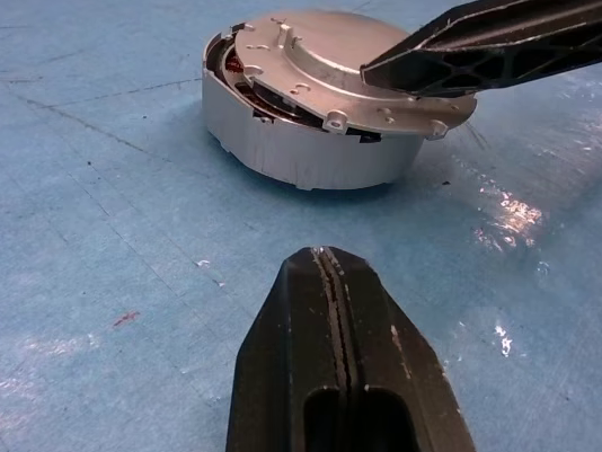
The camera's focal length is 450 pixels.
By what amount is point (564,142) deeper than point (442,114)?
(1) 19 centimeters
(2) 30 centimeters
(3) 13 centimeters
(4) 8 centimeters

(4) 8 centimeters

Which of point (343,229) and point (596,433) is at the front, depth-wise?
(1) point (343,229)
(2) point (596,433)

(2) point (596,433)

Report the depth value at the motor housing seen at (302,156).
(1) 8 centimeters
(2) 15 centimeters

(2) 15 centimeters

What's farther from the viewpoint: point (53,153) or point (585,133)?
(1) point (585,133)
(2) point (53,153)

(1) point (585,133)

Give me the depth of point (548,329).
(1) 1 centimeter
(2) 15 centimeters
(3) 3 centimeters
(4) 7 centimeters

(2) 15 centimeters

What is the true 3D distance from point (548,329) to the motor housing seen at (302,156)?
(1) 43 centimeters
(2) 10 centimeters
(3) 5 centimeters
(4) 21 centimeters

(2) 10 centimeters

